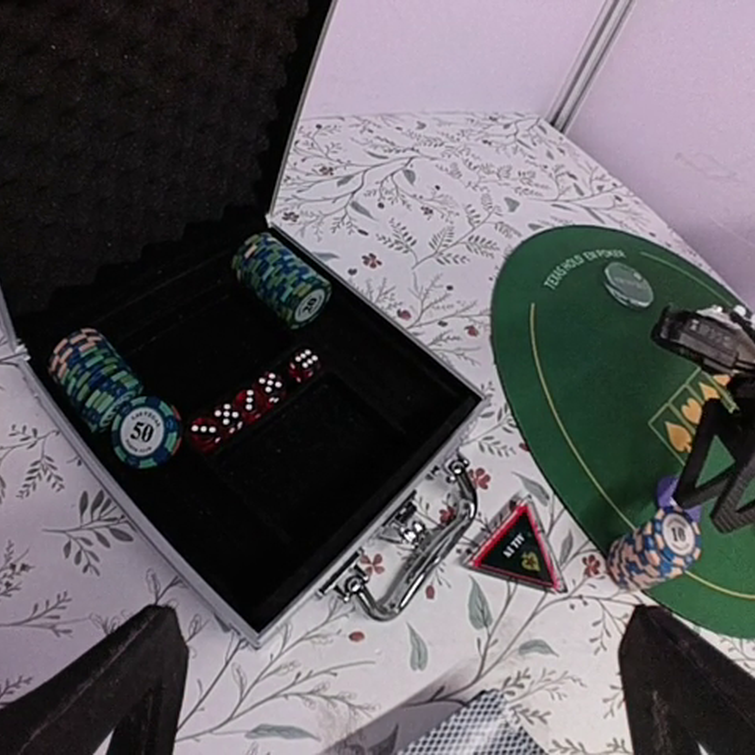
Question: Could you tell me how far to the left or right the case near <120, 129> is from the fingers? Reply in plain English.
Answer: Laterally, the case near <120, 129> lies away from the gripper tips by 139 mm left.

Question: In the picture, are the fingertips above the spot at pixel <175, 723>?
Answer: Yes.

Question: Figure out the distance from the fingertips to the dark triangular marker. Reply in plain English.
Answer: The distance separating the dark triangular marker from the fingertips is 231 mm.

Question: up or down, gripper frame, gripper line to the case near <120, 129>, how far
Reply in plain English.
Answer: The gripper-frame vertical offset from the gripper line to the case near <120, 129> comes out to 99 mm up.

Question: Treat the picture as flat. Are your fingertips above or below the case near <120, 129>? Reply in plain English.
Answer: In the picture, the fingertips are below the case near <120, 129>.

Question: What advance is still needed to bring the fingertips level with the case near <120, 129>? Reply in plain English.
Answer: Along the tool axis, the case near <120, 129> sits beyond the tool tip by 186 mm.

